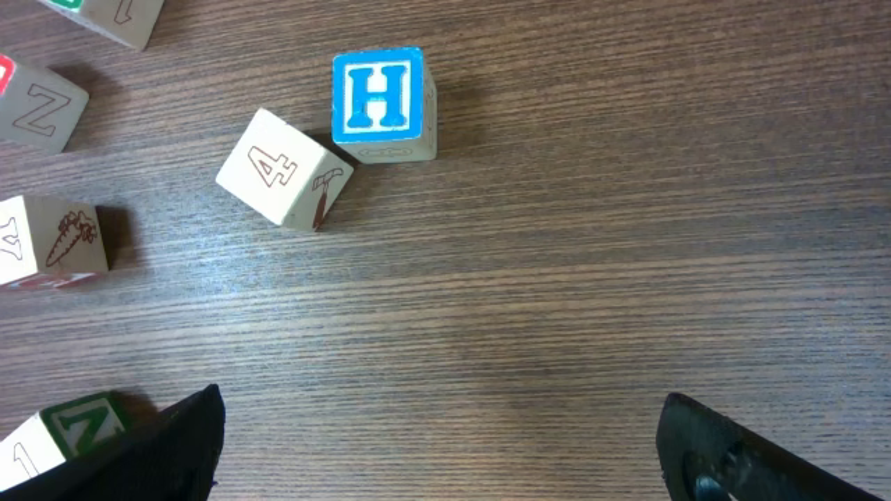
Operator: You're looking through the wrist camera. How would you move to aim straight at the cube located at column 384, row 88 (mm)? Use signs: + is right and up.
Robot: -19, +58
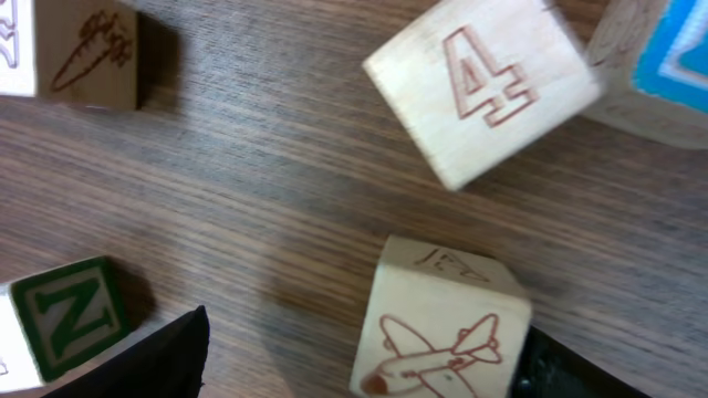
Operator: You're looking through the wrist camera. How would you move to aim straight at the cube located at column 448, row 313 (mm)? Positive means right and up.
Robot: +20, +21
